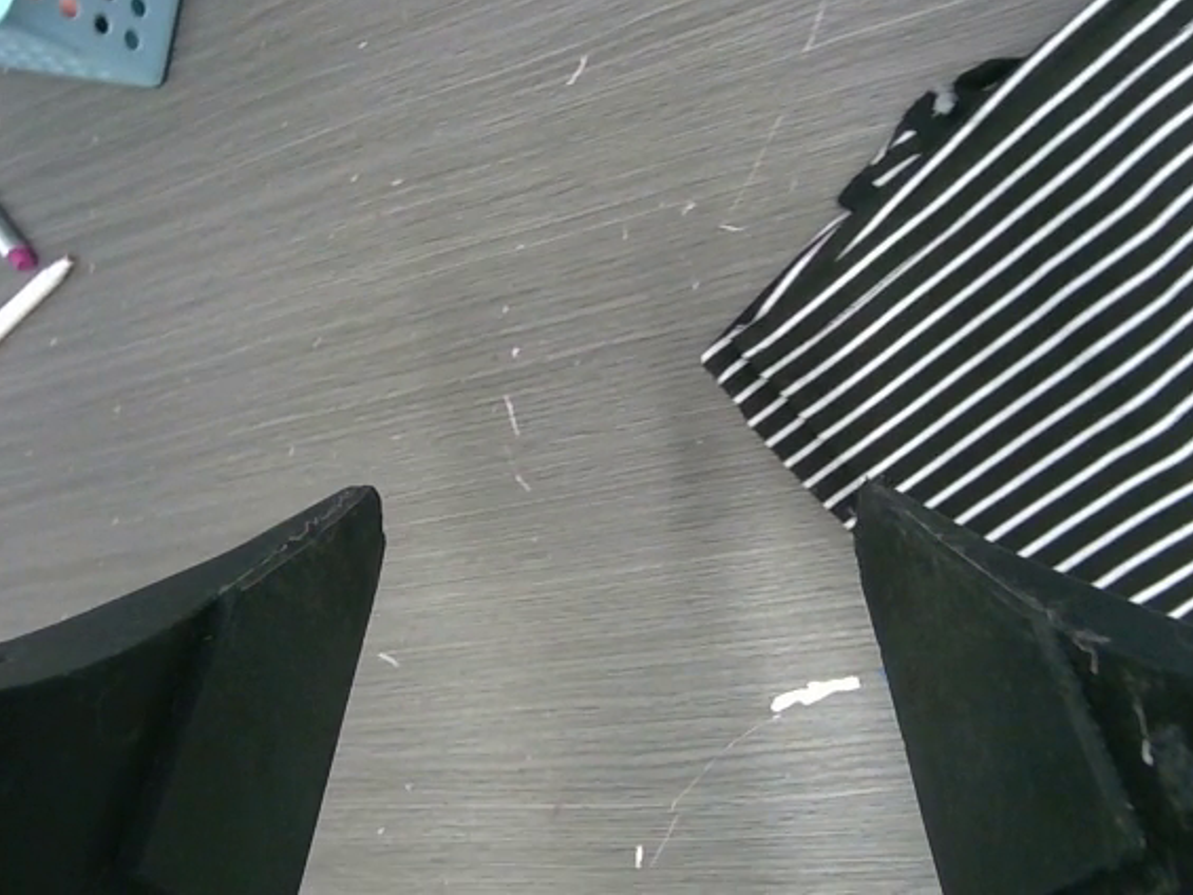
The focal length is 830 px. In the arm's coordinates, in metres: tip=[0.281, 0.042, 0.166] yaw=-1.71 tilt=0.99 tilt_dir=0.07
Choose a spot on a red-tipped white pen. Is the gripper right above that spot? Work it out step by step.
Red-tipped white pen: pixel (22, 305)
Going straight down, the gripper lands at: (749, 482)
Error right in the image ≈ -0.352 m
Error up in the image ≈ 0.084 m
Image right, in the arm's axes = (cos(yaw), sin(yaw)) = (cos(-1.71), sin(-1.71)) = (-0.139, -0.990)
Image up, in the arm's axes = (-sin(yaw), cos(yaw)) = (0.990, -0.139)
Move = error right * image right + error up * image up = -0.352 * (-0.139, -0.990) + 0.084 * (0.990, -0.139) = (0.132, 0.337) m
Target = tip + move = (0.281, 0.042) + (0.132, 0.337) = (0.413, 0.379) m
Length of the move = sqrt(0.132^2 + 0.337^2) = 0.362 m
Lined up (within 0.02 m)? 0.362 >= 0.02, so no
